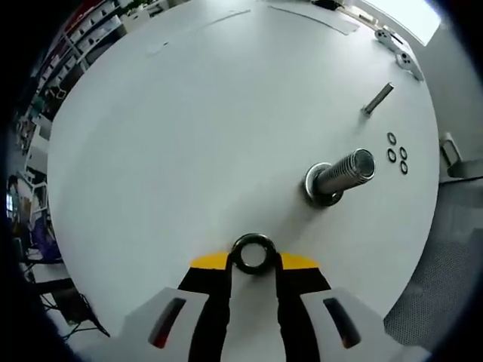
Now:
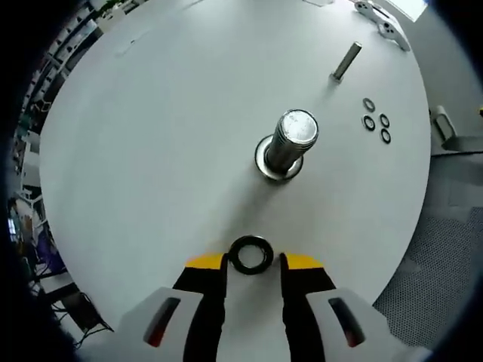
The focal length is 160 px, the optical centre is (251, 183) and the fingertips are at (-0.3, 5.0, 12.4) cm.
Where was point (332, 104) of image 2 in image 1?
[362, 137]
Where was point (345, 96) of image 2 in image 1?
[372, 131]
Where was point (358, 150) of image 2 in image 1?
[382, 180]
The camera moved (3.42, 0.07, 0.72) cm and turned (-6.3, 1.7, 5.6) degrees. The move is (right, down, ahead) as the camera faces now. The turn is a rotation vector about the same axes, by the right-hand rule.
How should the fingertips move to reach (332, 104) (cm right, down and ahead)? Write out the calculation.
Same point in image 1: (362, 137)
Lens distortion: too large to triangulate
Depth by eye ~ 13.5 cm
Right of the camera ~ 8.4 cm
Down from the camera ~ -8.1 cm
Offset = (right, down, depth) - fingertips = (8.4, -8.1, 13.5) - (-0.3, 5.0, 12.4) = (8.7, -13.1, 1.1) cm
Would the fingertips close on that exact spot? no
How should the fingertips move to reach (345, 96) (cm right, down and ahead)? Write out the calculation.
Same point in image 1: (372, 131)
Lens distortion: too large to triangulate
Depth by eye ~ 13.6 cm
Right of the camera ~ 10.4 cm
Down from the camera ~ -9.6 cm
Offset = (right, down, depth) - fingertips = (10.4, -9.6, 13.6) - (-0.3, 5.0, 12.4) = (10.7, -14.6, 1.2) cm
Would the fingertips close on that exact spot? no
